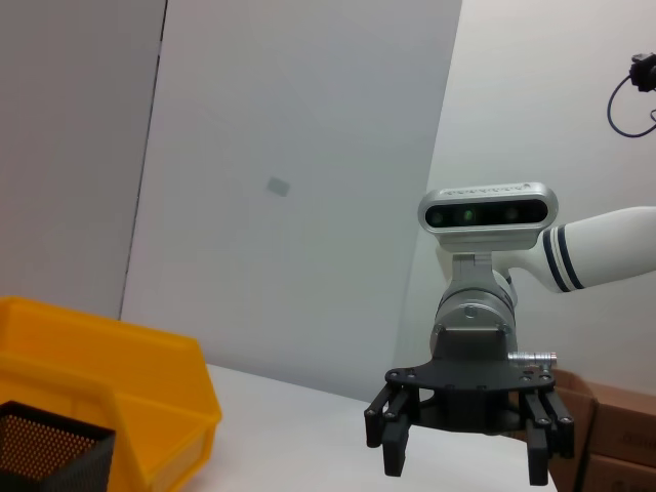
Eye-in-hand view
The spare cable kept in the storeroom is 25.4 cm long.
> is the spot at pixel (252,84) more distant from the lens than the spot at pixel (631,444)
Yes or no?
No
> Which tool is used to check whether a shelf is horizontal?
A spirit level
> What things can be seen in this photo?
A robot arm with a gripper and camera, a yellow bin, a black mesh-like object, brown boxes, a black cable, pale wall panels and a white surface.
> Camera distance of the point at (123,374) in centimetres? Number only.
53.7
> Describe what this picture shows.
A robot arm with a black two-fingered gripper and a camera mounted on it hangs over a white surface, with a yellow bin on the left and brown boxes on the right.
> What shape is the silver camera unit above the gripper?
It is a wide, flat bar with rounded ends.
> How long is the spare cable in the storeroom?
25.4 cm
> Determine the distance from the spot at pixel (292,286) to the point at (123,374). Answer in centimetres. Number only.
37.2
